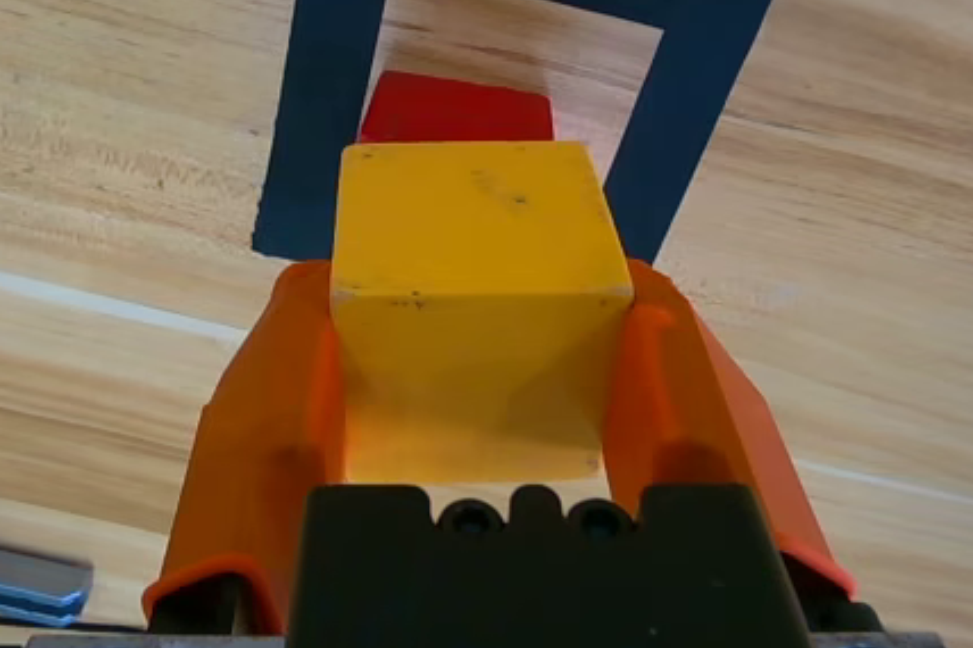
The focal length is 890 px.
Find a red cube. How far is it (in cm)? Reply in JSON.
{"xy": [458, 103], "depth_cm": 19.9}
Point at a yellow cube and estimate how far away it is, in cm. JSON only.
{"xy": [476, 305], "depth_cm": 12.0}
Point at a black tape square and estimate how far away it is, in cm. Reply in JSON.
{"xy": [685, 108], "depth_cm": 20.9}
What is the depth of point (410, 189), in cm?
13.4
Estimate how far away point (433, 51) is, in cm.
20.6
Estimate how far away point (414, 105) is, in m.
0.195
